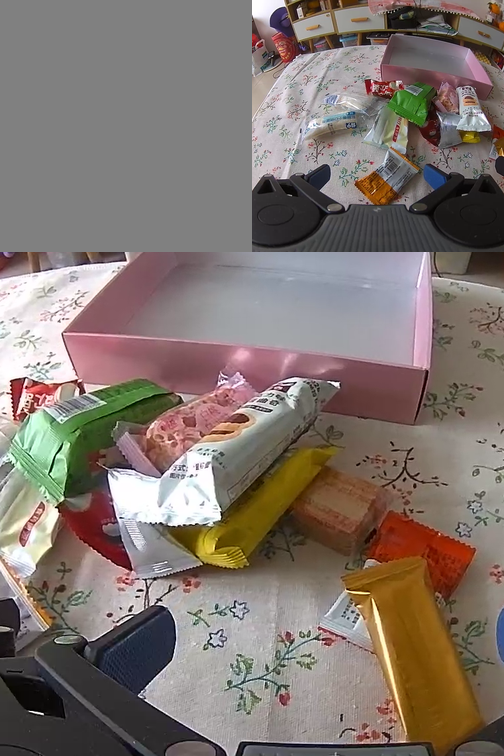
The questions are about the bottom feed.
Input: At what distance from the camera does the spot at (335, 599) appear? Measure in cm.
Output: 23.3cm
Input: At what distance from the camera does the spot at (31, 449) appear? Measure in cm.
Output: 24.5cm
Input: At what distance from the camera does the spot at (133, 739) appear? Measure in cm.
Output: 6.3cm
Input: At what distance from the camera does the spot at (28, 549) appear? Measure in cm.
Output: 25.2cm
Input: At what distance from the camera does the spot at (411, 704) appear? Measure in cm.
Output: 18.5cm
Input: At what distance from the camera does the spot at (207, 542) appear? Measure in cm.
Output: 22.3cm
